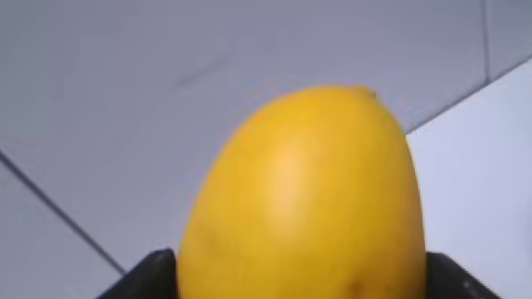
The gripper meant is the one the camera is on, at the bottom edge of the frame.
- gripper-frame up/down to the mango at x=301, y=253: up 1.2 in
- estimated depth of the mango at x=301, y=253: 3.3 in
